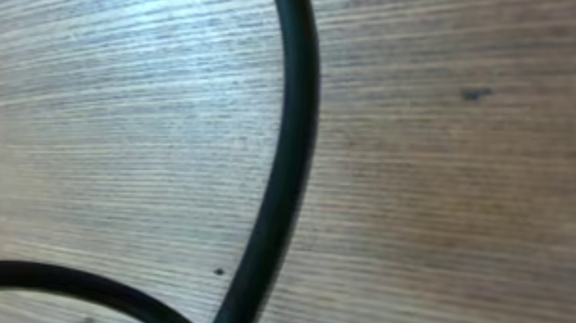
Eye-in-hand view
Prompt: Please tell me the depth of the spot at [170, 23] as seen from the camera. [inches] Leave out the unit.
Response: 8.4

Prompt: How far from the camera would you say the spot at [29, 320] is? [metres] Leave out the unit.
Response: 0.288

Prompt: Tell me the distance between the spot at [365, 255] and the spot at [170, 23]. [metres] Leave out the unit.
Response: 0.102

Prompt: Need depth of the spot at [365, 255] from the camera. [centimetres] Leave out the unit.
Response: 20.0

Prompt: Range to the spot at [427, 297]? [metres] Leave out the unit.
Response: 0.194

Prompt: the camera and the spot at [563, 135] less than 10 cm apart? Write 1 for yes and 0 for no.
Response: 0

